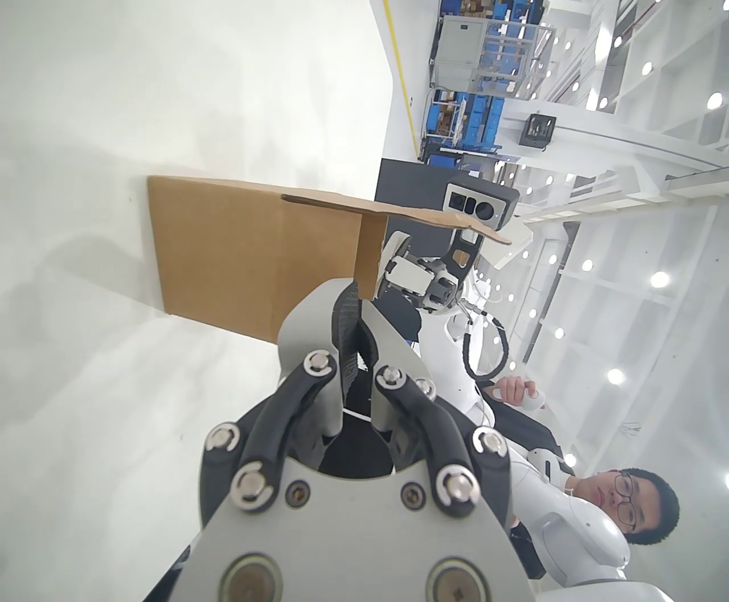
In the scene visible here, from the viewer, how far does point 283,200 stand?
0.12 m

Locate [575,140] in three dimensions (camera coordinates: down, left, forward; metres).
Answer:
(-3.204, -4.283, 4.991)

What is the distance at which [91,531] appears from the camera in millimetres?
144

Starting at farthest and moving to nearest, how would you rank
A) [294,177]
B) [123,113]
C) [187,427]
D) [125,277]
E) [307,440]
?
[294,177] > [187,427] > [125,277] > [123,113] > [307,440]

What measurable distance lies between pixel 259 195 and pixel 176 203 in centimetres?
5.0

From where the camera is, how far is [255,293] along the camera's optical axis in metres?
0.15

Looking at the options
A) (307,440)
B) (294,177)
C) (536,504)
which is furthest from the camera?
(536,504)

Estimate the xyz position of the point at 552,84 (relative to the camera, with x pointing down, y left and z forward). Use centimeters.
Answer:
(-437.3, -389.8, 500.5)

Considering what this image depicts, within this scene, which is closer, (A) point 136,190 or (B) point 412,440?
(B) point 412,440

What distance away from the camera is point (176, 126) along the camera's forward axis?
0.482ft

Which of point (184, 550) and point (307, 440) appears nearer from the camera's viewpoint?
point (307, 440)

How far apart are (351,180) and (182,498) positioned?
452 mm

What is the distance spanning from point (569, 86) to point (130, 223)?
304.62 inches

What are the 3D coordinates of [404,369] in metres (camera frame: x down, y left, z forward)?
(0.022, -0.017, 0.094)

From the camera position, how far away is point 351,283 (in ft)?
0.40

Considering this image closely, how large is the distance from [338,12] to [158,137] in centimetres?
27.1

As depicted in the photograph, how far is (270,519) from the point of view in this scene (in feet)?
0.17

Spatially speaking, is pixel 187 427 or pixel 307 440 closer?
pixel 307 440

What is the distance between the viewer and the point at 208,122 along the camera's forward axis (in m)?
0.17

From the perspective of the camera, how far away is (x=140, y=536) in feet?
0.60

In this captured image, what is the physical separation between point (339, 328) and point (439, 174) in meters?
1.13

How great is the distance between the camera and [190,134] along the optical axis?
15.7cm

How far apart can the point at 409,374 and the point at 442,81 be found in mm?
6519
